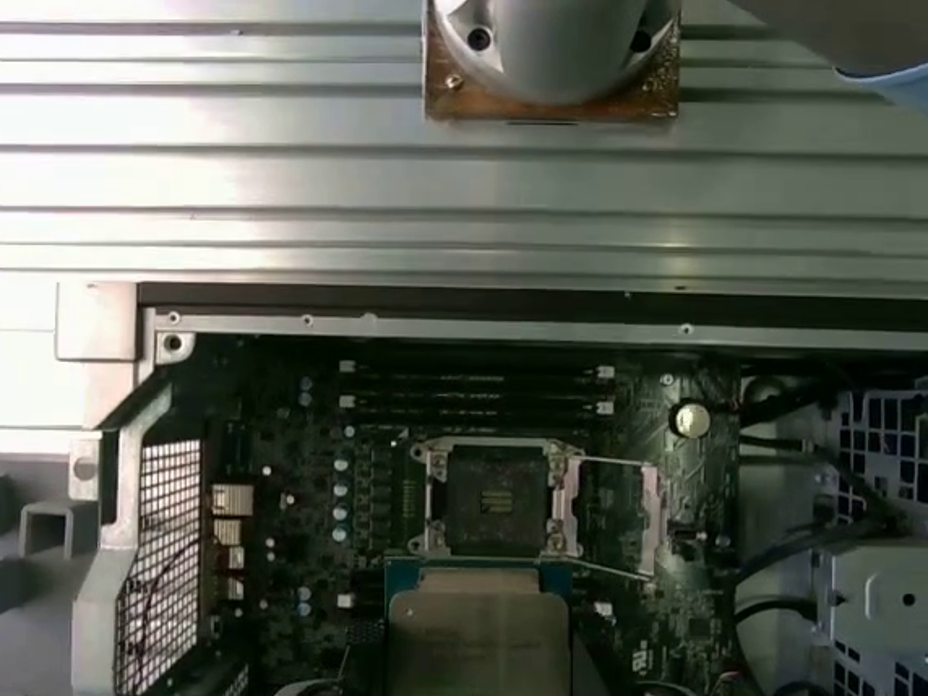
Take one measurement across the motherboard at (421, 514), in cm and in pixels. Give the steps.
Real size ~ 30.2 cm
Edge pixels: (209, 509), (733, 523)
Size in the image = sqrt((733 - 209)**2 + (523 - 509)**2) = 524 px
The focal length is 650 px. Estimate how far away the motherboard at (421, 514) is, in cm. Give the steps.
Distance = focal length * real size / size in the image = 650 * 30.2 / 524 = 37.5 cm
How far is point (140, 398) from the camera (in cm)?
24.6
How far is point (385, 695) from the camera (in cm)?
15.0
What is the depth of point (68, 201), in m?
0.413
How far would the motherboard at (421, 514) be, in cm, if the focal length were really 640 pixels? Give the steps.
Distance = focal length * real size / size in the image = 640 * 30.2 / 524 = 36.9 cm
